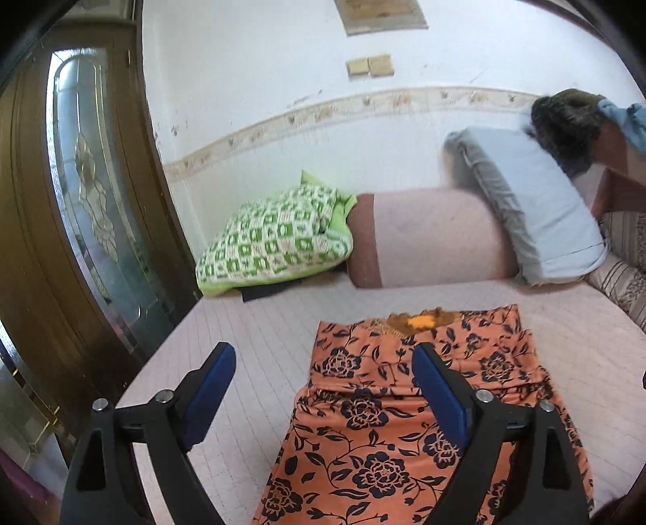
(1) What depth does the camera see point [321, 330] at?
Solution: about 52.2 centimetres
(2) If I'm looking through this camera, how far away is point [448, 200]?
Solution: about 67.2 centimetres
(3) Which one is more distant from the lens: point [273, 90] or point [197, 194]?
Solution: point [197, 194]
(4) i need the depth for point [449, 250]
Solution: about 62.6 centimetres
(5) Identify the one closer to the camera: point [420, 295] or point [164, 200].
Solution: point [420, 295]
